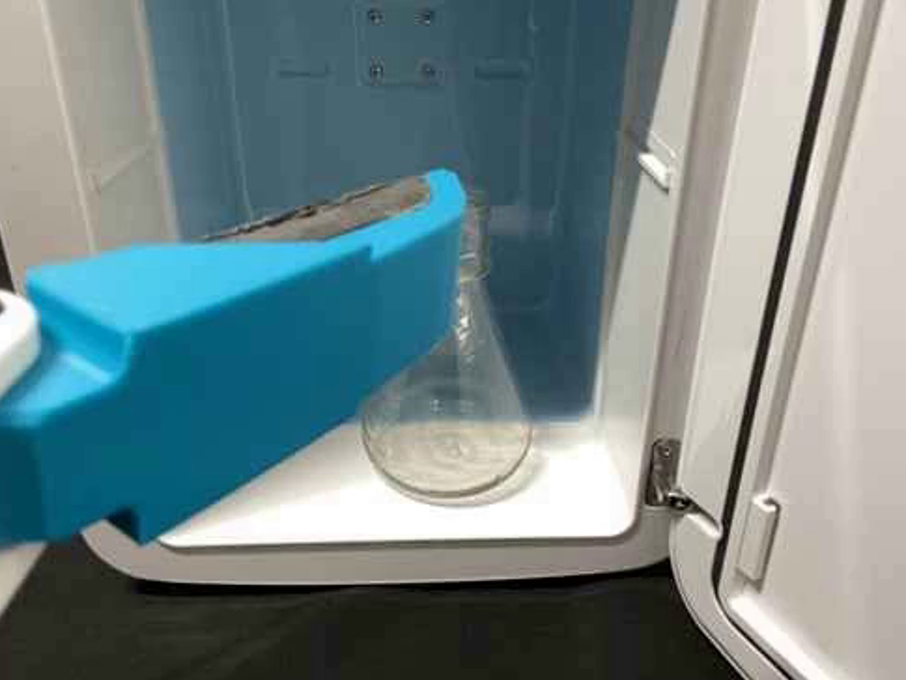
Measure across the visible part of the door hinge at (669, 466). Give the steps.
Actual span ~ 2.7 cm
Edges: (669, 439), (669, 507)
Span in the image = 507 - 439 = 68 px
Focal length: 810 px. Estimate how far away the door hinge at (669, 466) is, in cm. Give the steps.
Depth = focal length * actual span / span in the image = 810 * 2.7 / 68 = 32.2 cm
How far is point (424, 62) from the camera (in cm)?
46.7
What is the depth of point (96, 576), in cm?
38.2
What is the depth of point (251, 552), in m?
0.362
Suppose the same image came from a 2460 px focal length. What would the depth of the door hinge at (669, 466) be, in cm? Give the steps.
Depth = focal length * actual span / span in the image = 2460 * 2.7 / 68 = 97.7 cm
